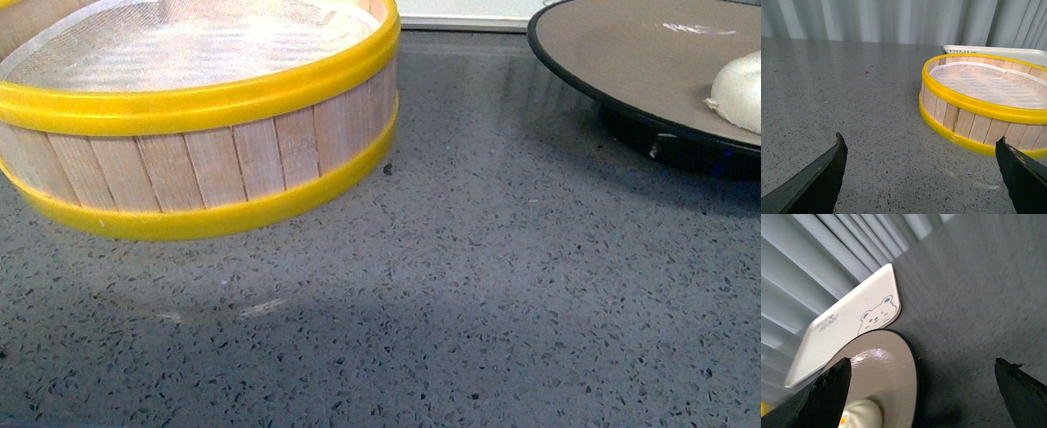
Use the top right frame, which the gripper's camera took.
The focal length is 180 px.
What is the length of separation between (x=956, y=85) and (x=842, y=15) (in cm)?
58.5

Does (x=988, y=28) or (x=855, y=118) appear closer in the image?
(x=855, y=118)

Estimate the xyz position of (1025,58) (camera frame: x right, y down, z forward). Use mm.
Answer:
(420, -177, 611)

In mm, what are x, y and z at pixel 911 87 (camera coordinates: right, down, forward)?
(16, -46, 366)

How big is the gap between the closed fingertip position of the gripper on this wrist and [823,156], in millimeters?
50

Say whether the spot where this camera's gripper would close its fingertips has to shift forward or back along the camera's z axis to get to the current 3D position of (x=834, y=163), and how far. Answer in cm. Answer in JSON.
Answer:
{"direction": "back", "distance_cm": 1.9}

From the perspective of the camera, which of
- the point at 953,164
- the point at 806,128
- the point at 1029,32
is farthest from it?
the point at 1029,32

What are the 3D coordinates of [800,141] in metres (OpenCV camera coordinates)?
(-0.127, 0.040, 0.216)

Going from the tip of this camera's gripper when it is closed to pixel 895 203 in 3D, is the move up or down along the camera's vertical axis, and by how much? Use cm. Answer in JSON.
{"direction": "down", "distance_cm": 6.2}

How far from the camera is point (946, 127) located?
0.23 meters

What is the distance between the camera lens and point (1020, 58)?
2.002 ft

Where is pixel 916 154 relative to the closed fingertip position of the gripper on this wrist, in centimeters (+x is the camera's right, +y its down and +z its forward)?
(0.6, 3.1, 10.6)

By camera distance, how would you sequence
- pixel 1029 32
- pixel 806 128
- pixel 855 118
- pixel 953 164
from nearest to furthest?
1. pixel 953 164
2. pixel 806 128
3. pixel 855 118
4. pixel 1029 32

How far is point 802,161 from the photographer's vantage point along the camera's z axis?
19.1cm

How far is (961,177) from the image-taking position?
183mm

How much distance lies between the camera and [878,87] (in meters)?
0.35

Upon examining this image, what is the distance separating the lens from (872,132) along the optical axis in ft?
0.78

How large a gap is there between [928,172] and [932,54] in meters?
0.49

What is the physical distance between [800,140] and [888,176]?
121 millimetres

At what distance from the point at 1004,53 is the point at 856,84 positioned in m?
0.56

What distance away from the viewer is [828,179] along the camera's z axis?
7.9cm

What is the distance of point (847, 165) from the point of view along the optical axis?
188mm

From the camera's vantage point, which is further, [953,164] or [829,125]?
[829,125]

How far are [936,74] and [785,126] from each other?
250 millimetres

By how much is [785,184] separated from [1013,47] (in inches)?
33.39

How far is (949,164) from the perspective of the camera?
7.78 inches

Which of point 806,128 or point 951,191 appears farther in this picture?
point 806,128
